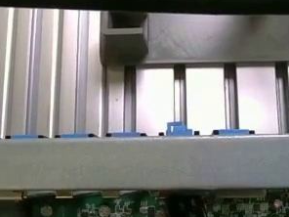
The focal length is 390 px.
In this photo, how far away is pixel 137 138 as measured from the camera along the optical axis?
4.83 inches

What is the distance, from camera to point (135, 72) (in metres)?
0.31

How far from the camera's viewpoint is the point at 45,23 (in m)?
0.32

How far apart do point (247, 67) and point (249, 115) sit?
38 millimetres

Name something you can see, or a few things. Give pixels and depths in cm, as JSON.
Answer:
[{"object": "grey holder", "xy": [234, 35], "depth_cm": 29.9}]

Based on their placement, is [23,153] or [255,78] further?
[255,78]

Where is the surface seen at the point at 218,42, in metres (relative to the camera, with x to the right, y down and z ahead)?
(0.058, -0.052, 0.299)

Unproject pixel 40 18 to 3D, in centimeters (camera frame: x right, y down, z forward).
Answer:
(-8.6, -7.4, 32.0)

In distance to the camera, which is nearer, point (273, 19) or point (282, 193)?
point (282, 193)

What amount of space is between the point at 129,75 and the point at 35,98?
76 millimetres

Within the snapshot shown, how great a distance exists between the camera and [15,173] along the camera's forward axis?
0.12 metres

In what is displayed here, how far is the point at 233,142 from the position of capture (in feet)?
0.39

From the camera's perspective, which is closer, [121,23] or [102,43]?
[121,23]

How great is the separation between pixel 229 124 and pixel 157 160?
0.592ft

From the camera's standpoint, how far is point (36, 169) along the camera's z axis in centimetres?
12.4

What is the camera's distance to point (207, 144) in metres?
0.12

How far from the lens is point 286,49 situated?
29.3 cm

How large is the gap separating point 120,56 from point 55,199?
0.12m
